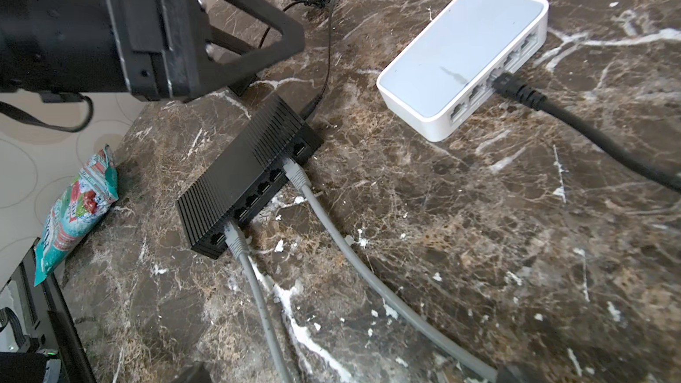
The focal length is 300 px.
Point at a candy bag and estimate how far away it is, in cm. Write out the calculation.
Location: (75, 211)
Endpoints: (36, 263), (115, 164)
Span in the image = √((115 - 36)² + (263 - 164)²) = 127 px
Physical span ≈ 17.1 cm
Distance from the camera = focal length × physical span / span in the image = 300 × 17.1 / 127 = 40.4 cm
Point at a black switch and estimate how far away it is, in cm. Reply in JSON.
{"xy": [248, 179], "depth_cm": 24.9}
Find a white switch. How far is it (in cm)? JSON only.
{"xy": [463, 55], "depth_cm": 19.8}
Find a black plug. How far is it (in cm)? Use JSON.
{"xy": [514, 87], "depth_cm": 17.8}
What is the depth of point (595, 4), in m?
0.192
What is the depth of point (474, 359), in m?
0.145
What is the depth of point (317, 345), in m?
0.191
